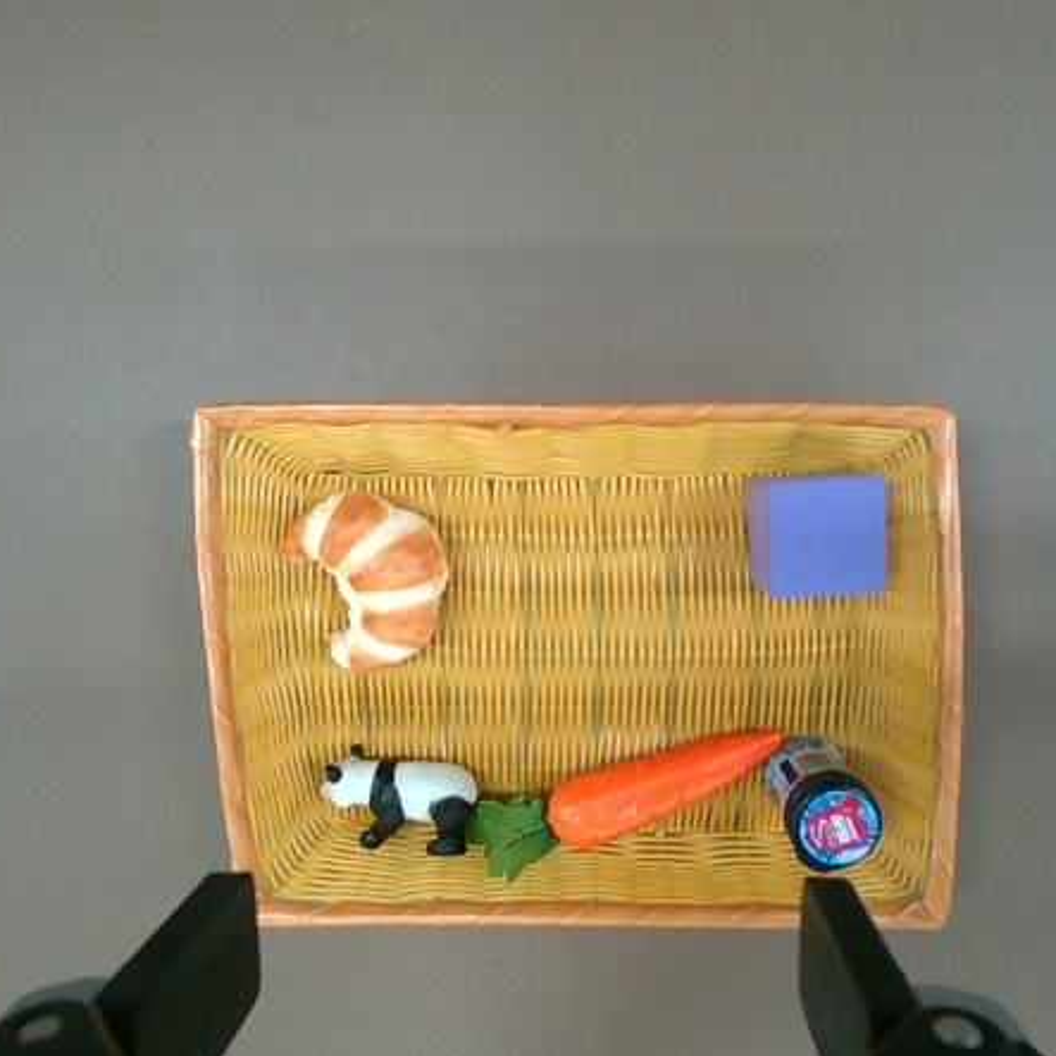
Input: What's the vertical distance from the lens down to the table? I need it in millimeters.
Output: 540 mm
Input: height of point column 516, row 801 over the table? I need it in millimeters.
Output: 31 mm
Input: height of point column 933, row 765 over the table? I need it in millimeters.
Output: 63 mm
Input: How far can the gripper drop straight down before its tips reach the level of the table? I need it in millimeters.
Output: 385 mm
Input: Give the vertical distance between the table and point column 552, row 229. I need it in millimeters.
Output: 0 mm
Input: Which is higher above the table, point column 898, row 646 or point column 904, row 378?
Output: point column 898, row 646
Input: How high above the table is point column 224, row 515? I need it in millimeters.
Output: 52 mm
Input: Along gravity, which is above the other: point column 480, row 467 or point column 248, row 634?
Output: point column 248, row 634
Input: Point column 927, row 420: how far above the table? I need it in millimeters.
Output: 63 mm
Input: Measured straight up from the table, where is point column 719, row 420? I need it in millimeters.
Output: 61 mm
